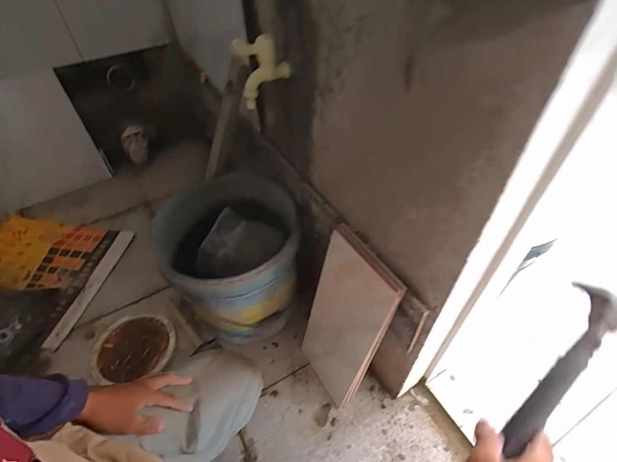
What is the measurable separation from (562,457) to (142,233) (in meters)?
1.207

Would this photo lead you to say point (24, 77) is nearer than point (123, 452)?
No

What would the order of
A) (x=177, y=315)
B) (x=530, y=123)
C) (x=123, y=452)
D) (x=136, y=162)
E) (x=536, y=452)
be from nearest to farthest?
1. (x=530, y=123)
2. (x=536, y=452)
3. (x=123, y=452)
4. (x=177, y=315)
5. (x=136, y=162)

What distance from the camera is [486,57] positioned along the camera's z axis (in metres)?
0.299

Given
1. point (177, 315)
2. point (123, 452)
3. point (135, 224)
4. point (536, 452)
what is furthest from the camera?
point (135, 224)

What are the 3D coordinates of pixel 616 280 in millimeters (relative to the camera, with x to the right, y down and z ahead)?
(704, 114, 797)

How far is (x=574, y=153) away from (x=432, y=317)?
50.0 cm

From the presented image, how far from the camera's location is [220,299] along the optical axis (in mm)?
681

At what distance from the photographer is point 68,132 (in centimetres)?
128.2

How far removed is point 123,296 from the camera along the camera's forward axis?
98.6cm

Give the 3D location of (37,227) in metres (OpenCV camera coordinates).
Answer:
(-0.914, -0.012, 1.180)

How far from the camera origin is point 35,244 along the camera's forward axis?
1.146 meters

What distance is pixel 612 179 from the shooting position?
755 mm

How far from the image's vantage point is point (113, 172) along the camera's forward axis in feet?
4.609

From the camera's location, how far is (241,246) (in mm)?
788

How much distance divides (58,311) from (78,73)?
776 millimetres

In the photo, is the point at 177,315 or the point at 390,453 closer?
the point at 390,453

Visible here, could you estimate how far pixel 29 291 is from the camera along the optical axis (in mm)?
986

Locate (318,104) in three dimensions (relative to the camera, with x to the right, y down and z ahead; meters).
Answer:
(0.016, -0.200, 0.561)

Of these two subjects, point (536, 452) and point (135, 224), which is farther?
point (135, 224)

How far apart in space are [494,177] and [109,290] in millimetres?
1019

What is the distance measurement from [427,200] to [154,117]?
3.830 ft

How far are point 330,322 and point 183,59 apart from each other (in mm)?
950
